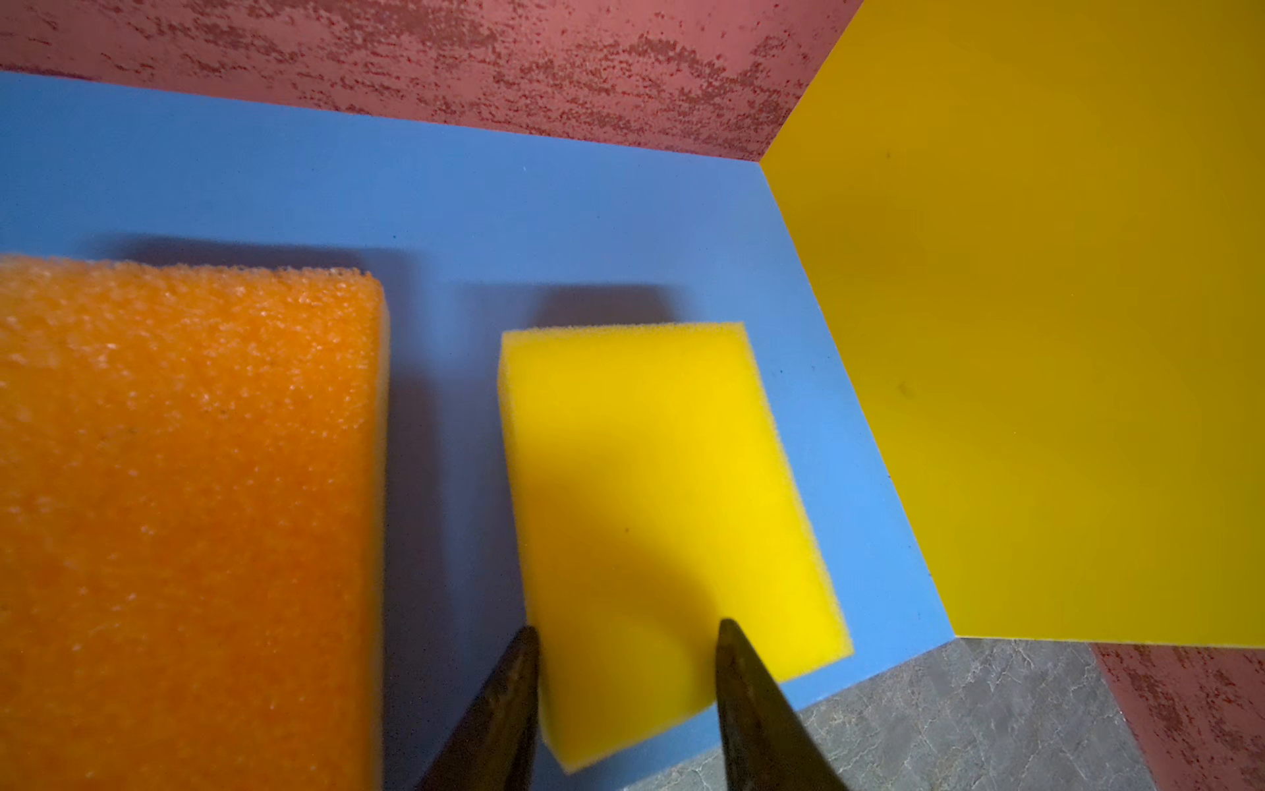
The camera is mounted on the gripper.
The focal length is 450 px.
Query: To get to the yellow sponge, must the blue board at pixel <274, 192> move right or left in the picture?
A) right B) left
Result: A
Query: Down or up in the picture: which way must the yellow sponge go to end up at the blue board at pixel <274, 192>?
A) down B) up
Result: B
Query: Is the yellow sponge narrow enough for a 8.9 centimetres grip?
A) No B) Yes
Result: B
